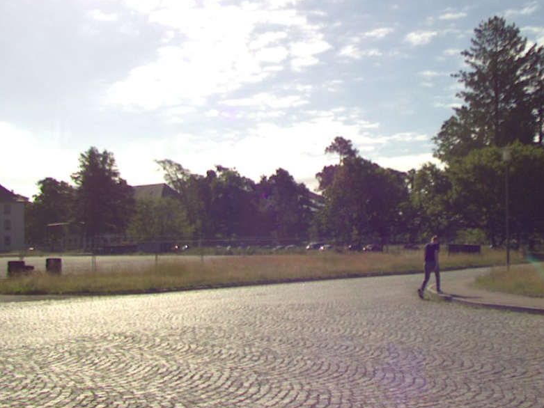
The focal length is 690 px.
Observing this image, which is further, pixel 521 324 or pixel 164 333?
pixel 521 324

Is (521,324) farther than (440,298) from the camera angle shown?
No

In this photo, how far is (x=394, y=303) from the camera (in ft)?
62.2

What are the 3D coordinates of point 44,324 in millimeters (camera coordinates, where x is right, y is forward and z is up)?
(-4597, 14061, -2379)

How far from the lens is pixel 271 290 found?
82.5 ft

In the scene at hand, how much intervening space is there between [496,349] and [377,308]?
753 cm

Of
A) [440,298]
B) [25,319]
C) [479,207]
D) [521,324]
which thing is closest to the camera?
[521,324]

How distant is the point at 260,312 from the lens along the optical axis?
16029 mm

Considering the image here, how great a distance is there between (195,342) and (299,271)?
23.0 meters

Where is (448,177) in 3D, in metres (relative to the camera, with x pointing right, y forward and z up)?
(18.63, 73.09, 2.70)

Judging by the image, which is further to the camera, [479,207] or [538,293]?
[479,207]

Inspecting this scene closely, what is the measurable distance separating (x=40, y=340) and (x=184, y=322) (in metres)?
3.39

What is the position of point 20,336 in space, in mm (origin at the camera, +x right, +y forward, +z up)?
(-4353, 11997, -2246)

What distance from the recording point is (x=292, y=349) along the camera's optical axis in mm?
9866

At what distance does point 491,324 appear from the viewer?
1270 centimetres

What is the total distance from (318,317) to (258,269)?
19985mm

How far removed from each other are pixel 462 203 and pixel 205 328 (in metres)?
58.9

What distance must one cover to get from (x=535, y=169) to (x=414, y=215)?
13.3 meters

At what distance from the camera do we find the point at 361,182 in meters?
79.8

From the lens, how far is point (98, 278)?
85.9 feet

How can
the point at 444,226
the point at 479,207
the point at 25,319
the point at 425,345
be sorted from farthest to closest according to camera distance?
1. the point at 444,226
2. the point at 479,207
3. the point at 25,319
4. the point at 425,345

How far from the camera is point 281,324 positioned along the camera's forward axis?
13429mm

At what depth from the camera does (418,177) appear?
253 feet
